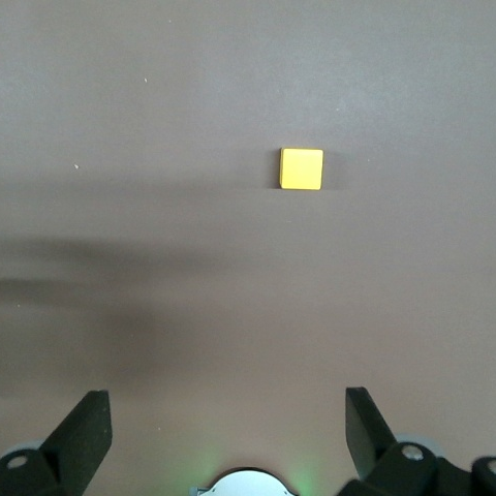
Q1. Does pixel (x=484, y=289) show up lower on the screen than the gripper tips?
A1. No.

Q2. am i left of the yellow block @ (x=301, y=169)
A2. Yes

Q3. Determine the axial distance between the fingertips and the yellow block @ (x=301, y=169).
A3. Around 37.4 centimeters to go.

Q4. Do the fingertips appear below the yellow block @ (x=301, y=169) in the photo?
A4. Yes.

